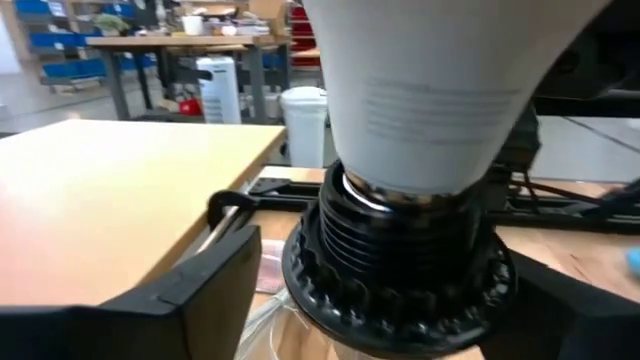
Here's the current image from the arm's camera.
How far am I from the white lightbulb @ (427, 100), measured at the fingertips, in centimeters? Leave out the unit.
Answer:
6.7
